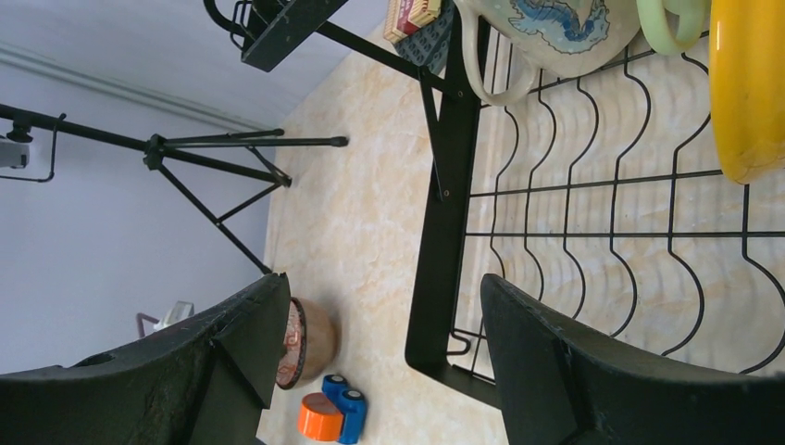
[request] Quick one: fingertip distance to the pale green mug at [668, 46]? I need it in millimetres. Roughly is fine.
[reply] 215 millimeters
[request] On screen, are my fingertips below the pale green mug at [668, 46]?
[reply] yes
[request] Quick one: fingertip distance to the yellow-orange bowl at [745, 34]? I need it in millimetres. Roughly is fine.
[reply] 161 millimeters
